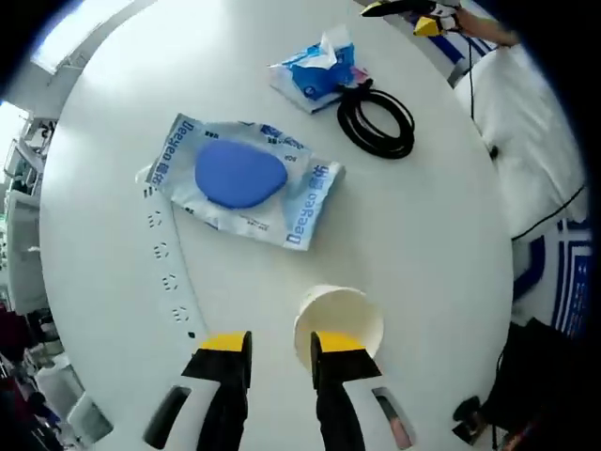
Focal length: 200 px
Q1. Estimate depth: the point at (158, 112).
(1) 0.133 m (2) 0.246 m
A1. (2)

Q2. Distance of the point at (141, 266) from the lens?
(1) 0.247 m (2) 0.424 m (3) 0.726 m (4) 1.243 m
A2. (1)

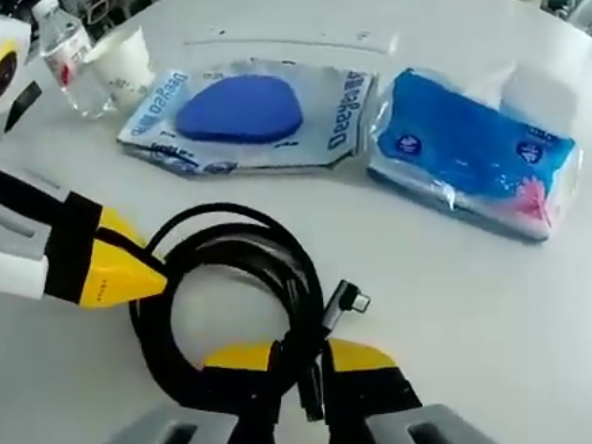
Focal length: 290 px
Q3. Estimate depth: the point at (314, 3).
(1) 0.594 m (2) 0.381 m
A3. (2)

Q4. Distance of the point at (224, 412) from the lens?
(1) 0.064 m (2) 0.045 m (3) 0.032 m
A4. (1)

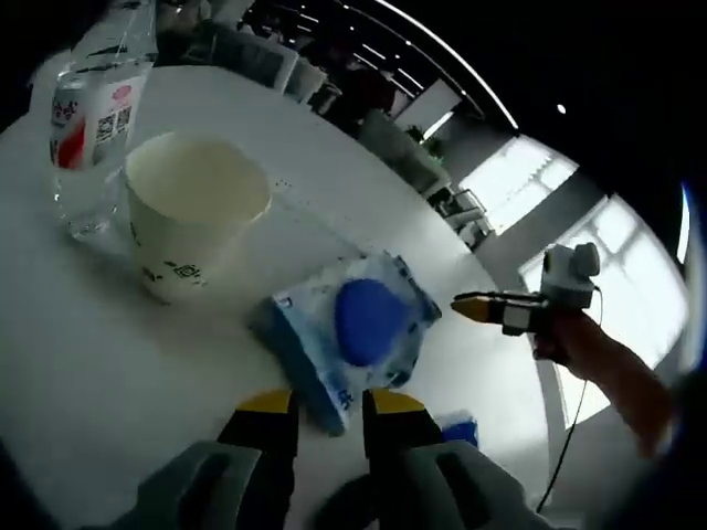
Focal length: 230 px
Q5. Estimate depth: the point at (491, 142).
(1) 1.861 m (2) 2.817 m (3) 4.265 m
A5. (2)

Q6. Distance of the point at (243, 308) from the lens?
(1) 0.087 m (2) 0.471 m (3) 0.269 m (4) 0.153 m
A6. (4)

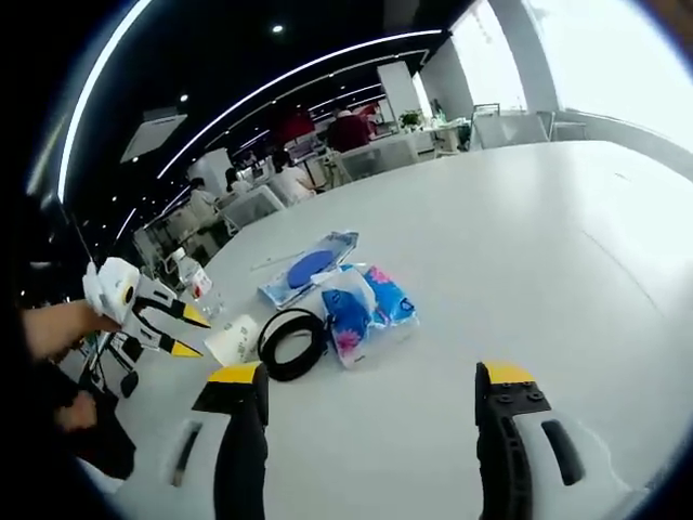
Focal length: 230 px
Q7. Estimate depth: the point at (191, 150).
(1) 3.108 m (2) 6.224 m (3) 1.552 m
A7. (1)

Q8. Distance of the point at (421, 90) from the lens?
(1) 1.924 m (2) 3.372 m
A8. (2)

